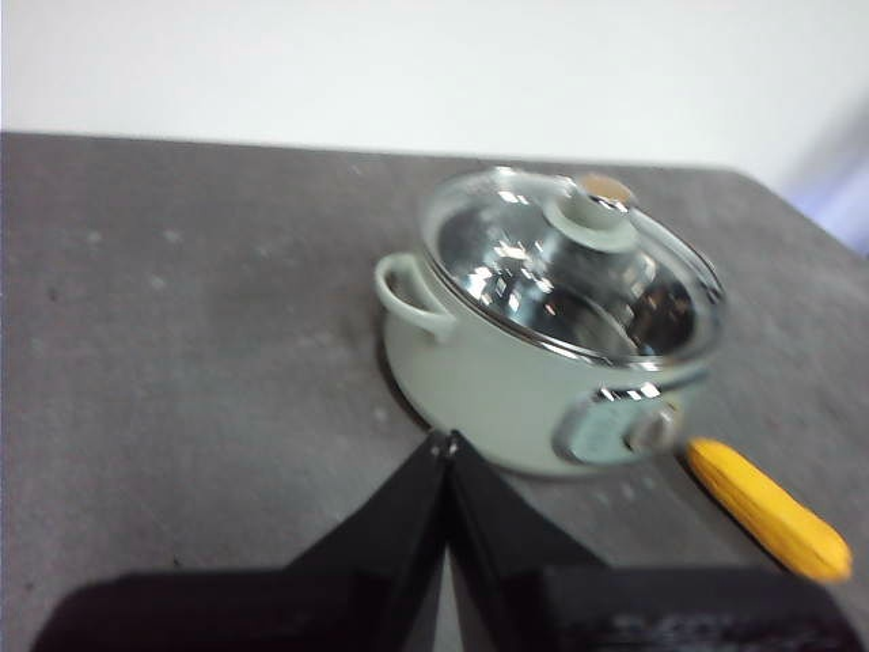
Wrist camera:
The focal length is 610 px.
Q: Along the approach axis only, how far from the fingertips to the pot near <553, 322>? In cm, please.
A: Around 41.7 centimeters
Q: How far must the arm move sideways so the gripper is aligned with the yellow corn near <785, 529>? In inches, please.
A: Right 9.7 inches
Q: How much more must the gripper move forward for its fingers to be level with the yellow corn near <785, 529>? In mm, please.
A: Around 254 millimeters
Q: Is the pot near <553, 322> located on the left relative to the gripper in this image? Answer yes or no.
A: No
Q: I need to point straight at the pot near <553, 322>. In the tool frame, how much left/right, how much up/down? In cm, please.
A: Right 10.0 centimeters / down 12.3 centimeters
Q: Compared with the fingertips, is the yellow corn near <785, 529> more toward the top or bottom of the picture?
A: Bottom
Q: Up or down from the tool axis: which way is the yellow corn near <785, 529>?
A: Down
